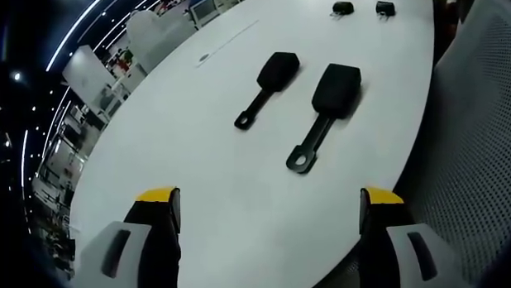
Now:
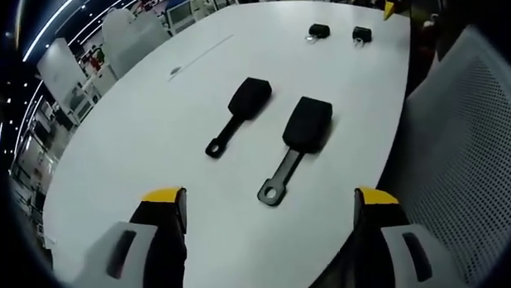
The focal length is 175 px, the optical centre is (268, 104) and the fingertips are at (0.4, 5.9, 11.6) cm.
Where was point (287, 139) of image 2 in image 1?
[316, 105]
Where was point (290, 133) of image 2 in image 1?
[319, 99]
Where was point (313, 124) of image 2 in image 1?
[342, 90]
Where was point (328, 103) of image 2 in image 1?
[356, 68]
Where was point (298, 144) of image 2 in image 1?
[328, 110]
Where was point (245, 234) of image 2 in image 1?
[272, 206]
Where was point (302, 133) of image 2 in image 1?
[331, 99]
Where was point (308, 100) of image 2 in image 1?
[335, 66]
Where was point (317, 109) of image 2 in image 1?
[345, 75]
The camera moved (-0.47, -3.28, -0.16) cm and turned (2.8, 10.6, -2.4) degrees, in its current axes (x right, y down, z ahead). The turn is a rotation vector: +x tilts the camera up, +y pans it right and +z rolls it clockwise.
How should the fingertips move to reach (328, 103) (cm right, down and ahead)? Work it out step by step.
Same point in image 1: (356, 68)
Lens distortion: too large to triangulate
Depth ≈ 23.8 cm
Right of the camera ≈ 8.5 cm
Down from the camera ≈ -0.1 cm
Offset = (right, down, depth) - fingertips = (8.5, -0.1, 23.8) - (0.4, 5.9, 11.6) = (8.1, -6.0, 12.2) cm
Between the fingers? no
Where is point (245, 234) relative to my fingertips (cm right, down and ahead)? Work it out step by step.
Same point in image 1: (272, 206)
Lens distortion: too large to triangulate
Depth ≈ 16.6 cm
Right of the camera ≈ -2.8 cm
Down from the camera ≈ 15.5 cm
Offset = (right, down, depth) - fingertips = (-2.8, 15.5, 16.6) - (0.4, 5.9, 11.6) = (-3.2, 9.6, 5.0) cm
Between the fingers? no
